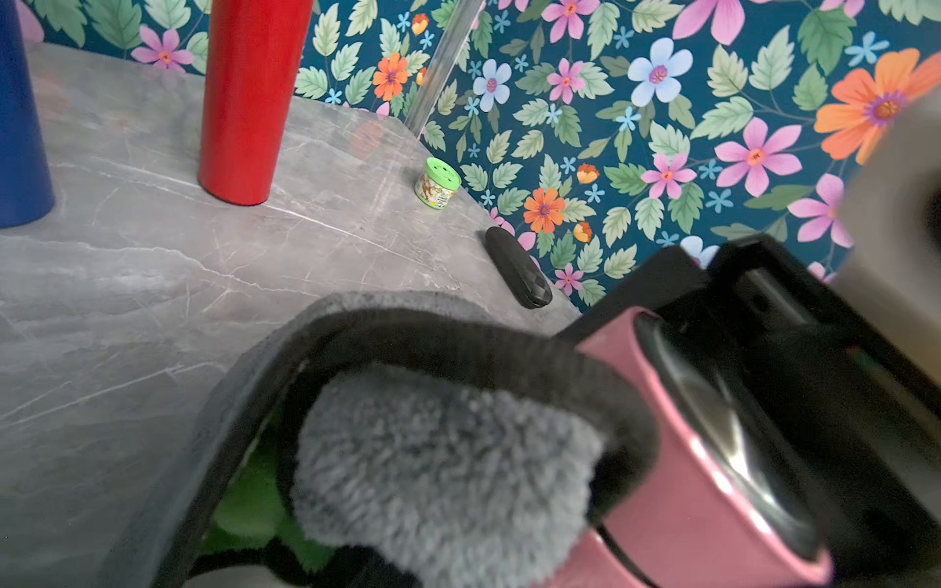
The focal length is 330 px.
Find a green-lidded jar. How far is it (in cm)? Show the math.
Position in the image: (439, 182)
Edges: (422, 174), (453, 194)
Apparent size = √((453 − 422)² + (194 − 174)²) = 37 px
Real size ≈ 5.8 cm
Depth = focal length × real size ÷ apparent size = 330 × 5.8 ÷ 37 = 51.7 cm
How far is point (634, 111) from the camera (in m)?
0.565
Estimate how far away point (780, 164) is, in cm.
47.9
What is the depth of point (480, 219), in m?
0.640
